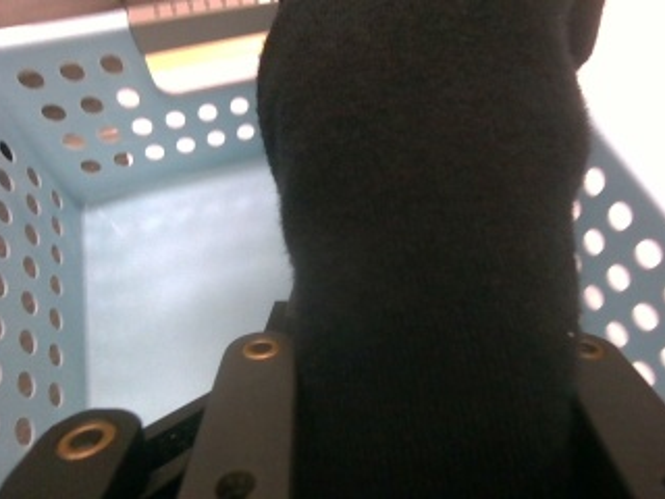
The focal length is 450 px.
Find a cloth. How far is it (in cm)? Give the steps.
Position in the image: (420, 186)
Endpoints: (287, 249), (572, 249)
Span in pixels = 572 - 287 = 285 px
Physical span ≈ 4.0 cm
Distance from the camera = focal length * physical span / span in pixels = 450 * 4.0 / 285 = 6.3 cm
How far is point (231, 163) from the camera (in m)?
0.236
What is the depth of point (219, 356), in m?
0.191
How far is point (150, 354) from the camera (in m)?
0.190
